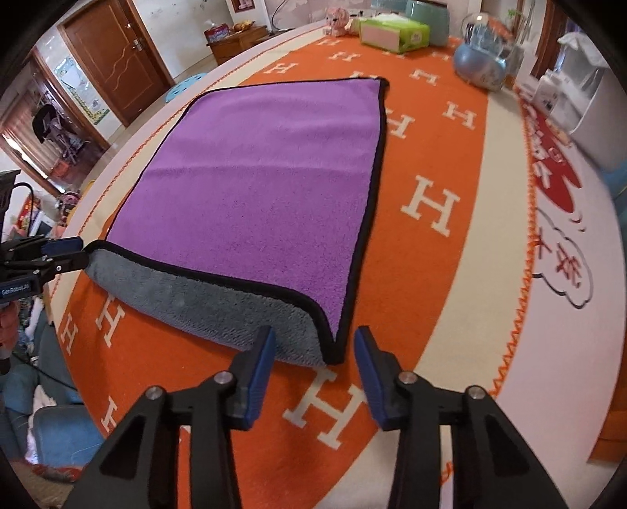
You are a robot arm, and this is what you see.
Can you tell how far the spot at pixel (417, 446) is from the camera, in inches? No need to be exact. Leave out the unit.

2

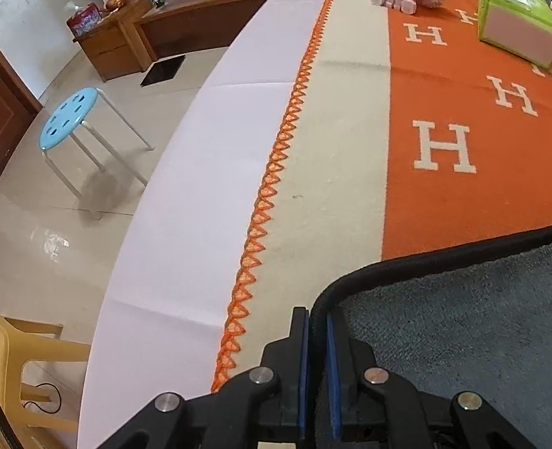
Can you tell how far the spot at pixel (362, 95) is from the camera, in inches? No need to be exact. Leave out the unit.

8

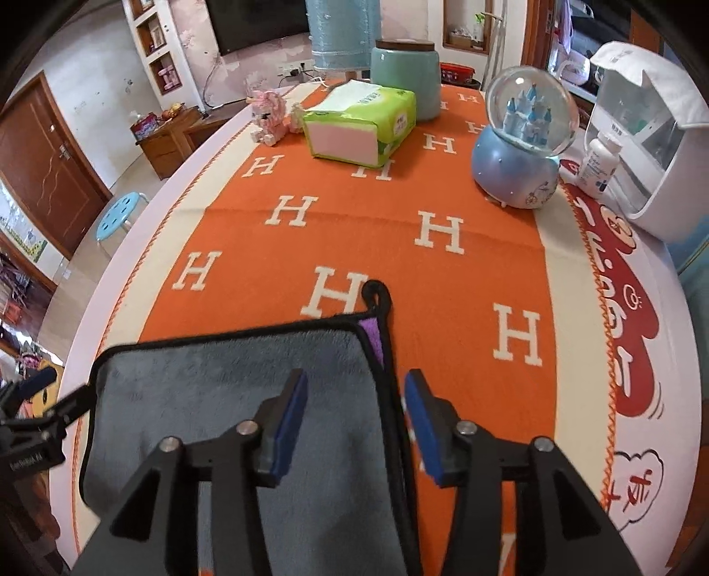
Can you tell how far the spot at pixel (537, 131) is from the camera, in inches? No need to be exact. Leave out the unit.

7

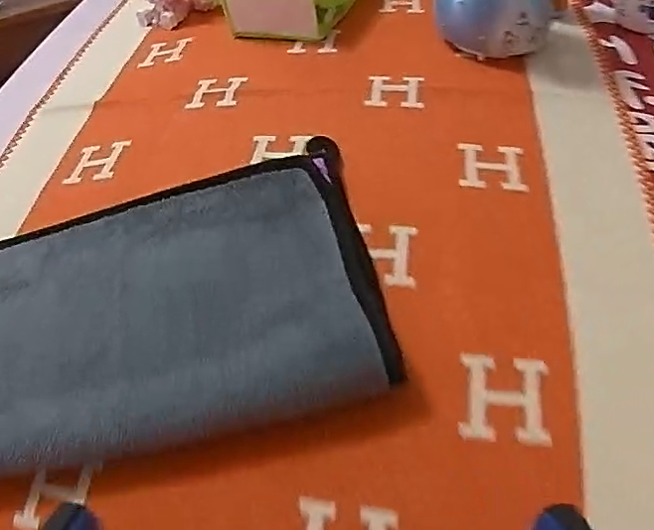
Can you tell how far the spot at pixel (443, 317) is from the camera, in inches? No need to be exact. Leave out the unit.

13

